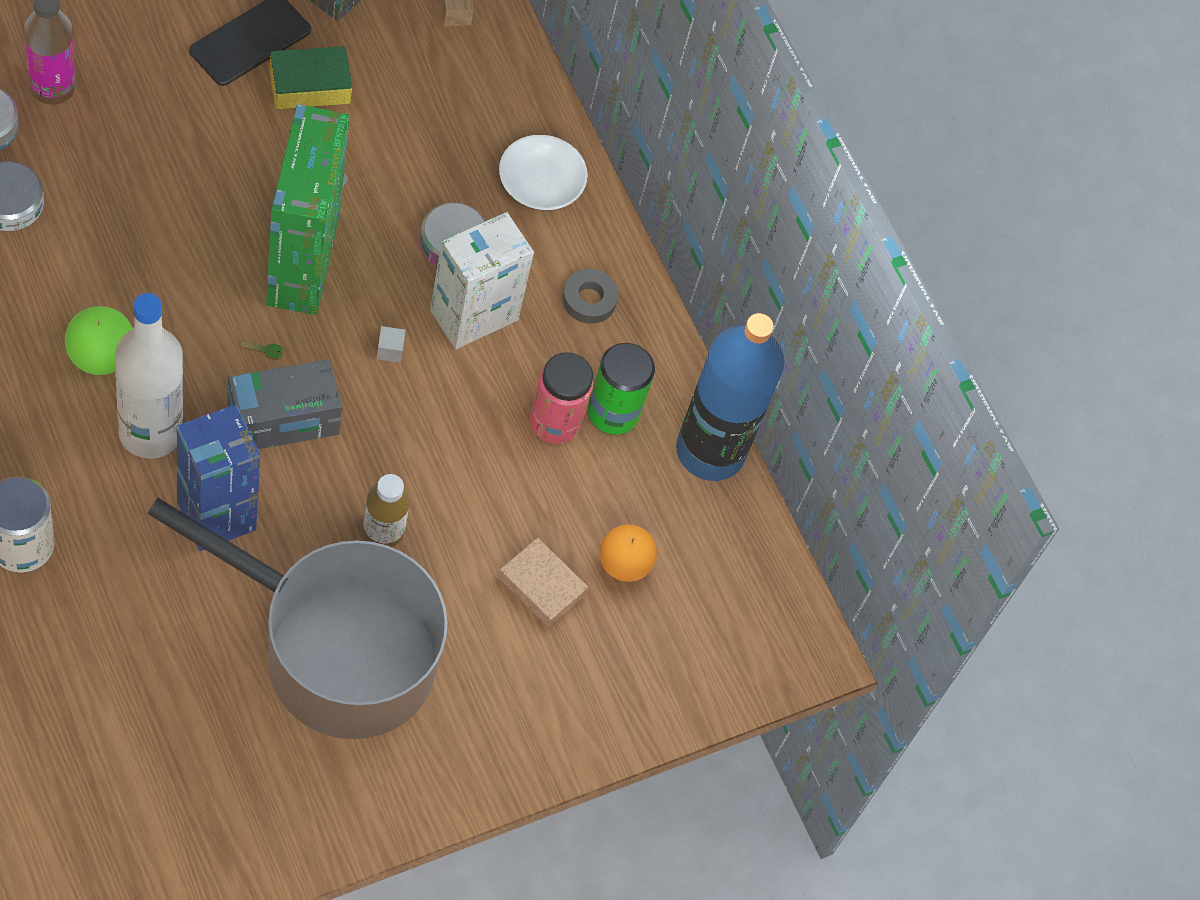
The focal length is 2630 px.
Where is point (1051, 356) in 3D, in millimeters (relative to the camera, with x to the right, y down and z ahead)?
(734, -152, 4276)

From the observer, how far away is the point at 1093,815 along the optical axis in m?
3.921

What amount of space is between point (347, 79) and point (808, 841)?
130.9 cm

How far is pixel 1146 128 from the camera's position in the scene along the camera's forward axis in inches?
177.63

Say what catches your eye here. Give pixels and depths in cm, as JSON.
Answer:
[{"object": "box", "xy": [481, 280], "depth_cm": 312.3}]

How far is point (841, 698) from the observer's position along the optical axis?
3.121m

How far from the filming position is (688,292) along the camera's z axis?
359.9cm

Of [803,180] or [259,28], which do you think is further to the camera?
[259,28]

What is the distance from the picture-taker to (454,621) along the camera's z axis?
10.133 ft

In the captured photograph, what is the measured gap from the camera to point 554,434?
318.5 cm

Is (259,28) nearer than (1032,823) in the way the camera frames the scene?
Yes

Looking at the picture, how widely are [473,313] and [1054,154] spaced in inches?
63.21

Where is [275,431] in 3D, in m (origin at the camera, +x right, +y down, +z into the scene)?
(-0.385, -0.022, 3.122)

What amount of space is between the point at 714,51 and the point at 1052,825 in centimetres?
134.5

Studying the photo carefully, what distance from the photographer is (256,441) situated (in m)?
3.132

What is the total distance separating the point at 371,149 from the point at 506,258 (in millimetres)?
340

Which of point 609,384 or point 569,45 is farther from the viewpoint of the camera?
point 569,45

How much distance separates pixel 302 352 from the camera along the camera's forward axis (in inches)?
126.82
